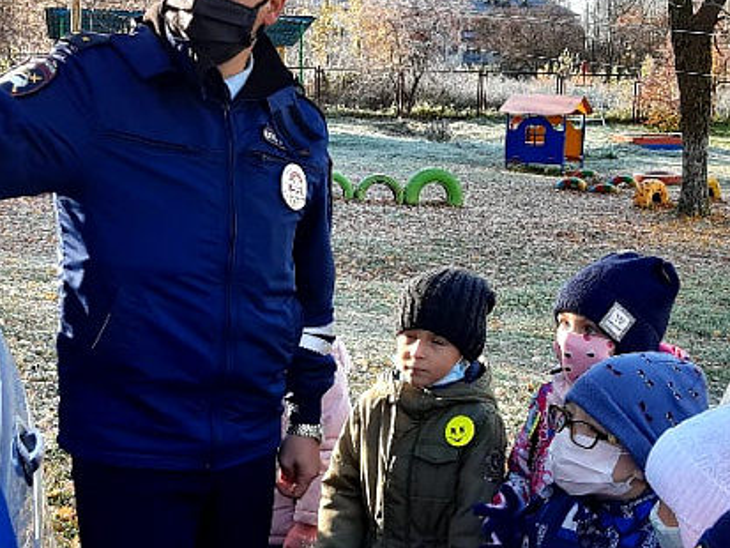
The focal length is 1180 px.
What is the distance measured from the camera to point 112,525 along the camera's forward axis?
2559 millimetres

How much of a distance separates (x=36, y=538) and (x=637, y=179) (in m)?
17.5

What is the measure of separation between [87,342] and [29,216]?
510 inches

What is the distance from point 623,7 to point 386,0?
38263mm

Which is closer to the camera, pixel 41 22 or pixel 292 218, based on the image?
pixel 292 218

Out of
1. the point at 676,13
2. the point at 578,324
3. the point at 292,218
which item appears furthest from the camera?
the point at 676,13

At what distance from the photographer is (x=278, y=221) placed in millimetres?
2676

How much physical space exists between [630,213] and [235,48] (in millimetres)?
15189

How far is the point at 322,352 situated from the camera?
3.02 metres

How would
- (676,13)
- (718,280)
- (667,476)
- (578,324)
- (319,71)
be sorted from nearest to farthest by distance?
(667,476) < (578,324) < (718,280) < (676,13) < (319,71)

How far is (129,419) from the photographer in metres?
2.51

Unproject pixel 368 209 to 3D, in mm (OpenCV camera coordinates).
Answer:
(50, -870, 15937)

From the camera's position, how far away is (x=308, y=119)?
2844mm

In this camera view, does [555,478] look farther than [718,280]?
No

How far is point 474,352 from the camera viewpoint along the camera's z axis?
316 cm

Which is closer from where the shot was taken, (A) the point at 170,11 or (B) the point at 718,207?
(A) the point at 170,11

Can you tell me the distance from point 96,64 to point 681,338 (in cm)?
695

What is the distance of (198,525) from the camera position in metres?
2.65

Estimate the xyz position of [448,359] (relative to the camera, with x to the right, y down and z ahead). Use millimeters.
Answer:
(219, 226, 3101)

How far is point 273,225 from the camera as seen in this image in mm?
2654

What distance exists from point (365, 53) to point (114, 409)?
166 ft

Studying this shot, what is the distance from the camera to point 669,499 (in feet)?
7.36

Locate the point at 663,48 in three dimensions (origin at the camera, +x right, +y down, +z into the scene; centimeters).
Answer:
(1016, -766, 4003)
